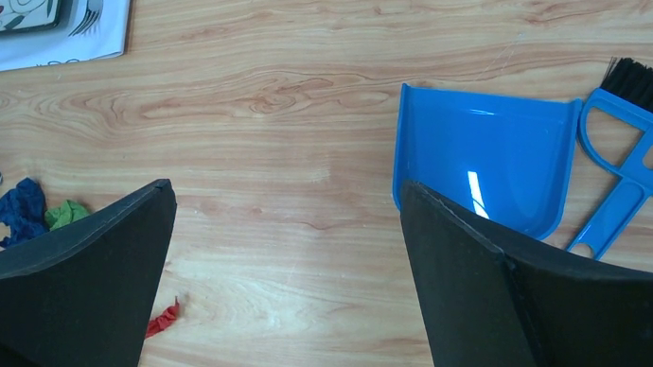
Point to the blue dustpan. (481, 156)
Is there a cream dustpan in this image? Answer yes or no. no
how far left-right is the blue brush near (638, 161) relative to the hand Probably 24.8 cm right.
